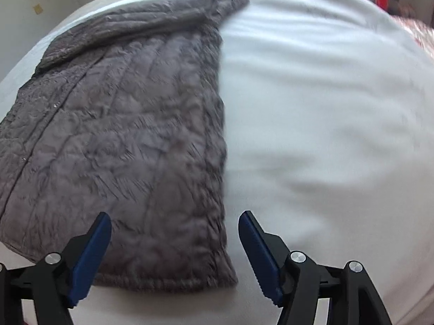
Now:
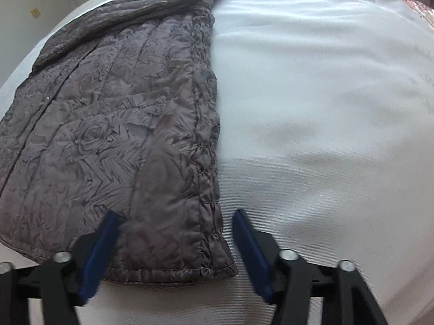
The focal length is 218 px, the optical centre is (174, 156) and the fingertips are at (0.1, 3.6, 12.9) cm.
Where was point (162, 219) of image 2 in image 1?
[175, 236]
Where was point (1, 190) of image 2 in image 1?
[7, 196]
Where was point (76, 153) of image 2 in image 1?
[89, 168]
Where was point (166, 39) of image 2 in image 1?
[176, 59]
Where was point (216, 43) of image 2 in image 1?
[224, 67]
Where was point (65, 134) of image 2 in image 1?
[76, 147]
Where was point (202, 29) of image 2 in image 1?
[212, 52]
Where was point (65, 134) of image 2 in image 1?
[77, 147]
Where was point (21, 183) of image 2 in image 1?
[31, 192]
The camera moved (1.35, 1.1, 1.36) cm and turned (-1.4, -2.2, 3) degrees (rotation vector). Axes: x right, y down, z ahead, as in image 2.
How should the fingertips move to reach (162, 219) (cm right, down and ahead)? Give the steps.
Same point in image 1: (175, 236)
Lens distortion: small
Without the rotation = (175, 236) rotated by (1.4, 2.2, -3) degrees = (187, 230)
Shift in x = 187 - 162 = 25 px
Pixels from centre = 187 - 174 = 13 px
Depth = (focal length * move right - pixels from centre * move ahead) / shift = (218 * 1.35 - 13 * 1.36) / 25 = (294.3 - 17.68) / 25 = 276.62 / 25 = 11.1 cm
Right of the camera = (x - centre x) * depth / focal length = (162 - 174) * 11.1 / 218 = -0.6 cm
Down from the camera = (y - centre y) * depth / focal length = (219 - 156) * 11.1 / 218 = 3.2 cm
From the fingertips = (right, down, depth) - fingertips = (-0.6, 3.2, 11.1) - (0.1, 3.6, 12.9) = (-0.7, -0.4, -1.8) cm
Between the fingers? yes
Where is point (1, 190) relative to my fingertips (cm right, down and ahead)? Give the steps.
Same point in image 1: (7, 196)
Lens distortion: too large to triangulate
Estimated depth: about 16.9 cm
Right of the camera: about -17.9 cm
Down from the camera: about 3.6 cm
From the fingertips = (right, down, depth) - fingertips = (-17.9, 3.6, 16.9) - (0.1, 3.6, 12.9) = (-18.0, 0.0, 4.0) cm
Between the fingers? no
